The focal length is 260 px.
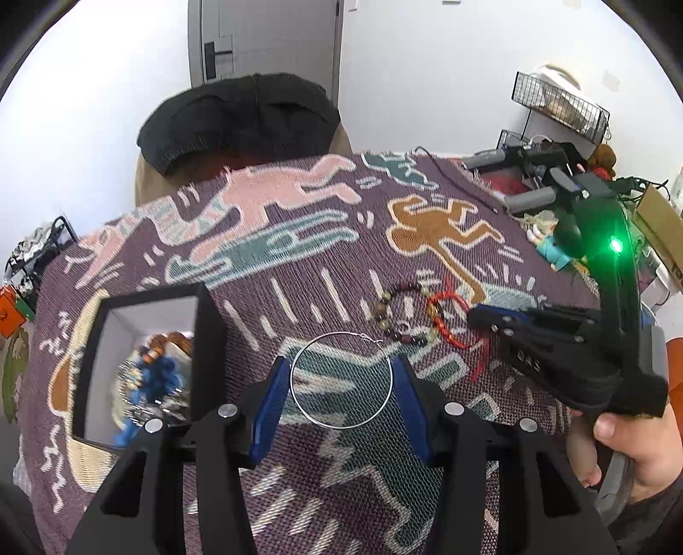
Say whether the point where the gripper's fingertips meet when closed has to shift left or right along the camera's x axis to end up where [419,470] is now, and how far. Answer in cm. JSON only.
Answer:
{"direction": "right", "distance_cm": 5.3}

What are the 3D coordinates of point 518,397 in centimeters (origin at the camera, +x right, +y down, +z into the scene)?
(15.0, 9.0, 17.4)

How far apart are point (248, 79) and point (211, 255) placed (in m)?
0.514

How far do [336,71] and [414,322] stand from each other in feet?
5.651

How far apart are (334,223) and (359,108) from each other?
135.7 cm

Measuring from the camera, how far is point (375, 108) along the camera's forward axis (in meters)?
1.130

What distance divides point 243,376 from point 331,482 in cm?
10.0

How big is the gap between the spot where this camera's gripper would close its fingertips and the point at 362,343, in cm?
7.7

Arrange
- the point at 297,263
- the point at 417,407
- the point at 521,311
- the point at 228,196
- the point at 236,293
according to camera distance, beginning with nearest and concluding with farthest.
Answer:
the point at 417,407 → the point at 521,311 → the point at 236,293 → the point at 297,263 → the point at 228,196

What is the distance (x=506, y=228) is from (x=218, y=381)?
407mm

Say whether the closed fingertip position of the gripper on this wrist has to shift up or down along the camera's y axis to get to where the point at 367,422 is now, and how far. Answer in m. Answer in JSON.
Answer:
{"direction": "down", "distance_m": 0.055}

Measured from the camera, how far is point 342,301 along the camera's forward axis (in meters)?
0.232

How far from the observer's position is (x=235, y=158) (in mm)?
485

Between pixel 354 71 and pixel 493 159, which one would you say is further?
pixel 354 71

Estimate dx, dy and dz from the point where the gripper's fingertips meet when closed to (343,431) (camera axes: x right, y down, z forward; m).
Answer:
(0.002, 0.059, 0.030)

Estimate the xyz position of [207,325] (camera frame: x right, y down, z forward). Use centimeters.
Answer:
(-8.9, 2.2, 15.7)

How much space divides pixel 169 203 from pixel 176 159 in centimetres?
16.6

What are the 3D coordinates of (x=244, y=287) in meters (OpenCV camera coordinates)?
(-0.092, -0.005, 0.236)

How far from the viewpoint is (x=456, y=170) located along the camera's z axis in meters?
0.439

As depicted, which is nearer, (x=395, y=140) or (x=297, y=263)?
(x=297, y=263)

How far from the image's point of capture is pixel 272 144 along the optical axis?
489 millimetres

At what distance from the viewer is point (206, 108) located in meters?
0.394

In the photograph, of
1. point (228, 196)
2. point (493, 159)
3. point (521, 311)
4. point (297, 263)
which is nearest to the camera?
point (521, 311)

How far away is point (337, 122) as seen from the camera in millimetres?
526

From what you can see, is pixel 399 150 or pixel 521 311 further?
pixel 399 150

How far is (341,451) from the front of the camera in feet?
0.495

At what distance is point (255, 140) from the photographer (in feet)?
1.576
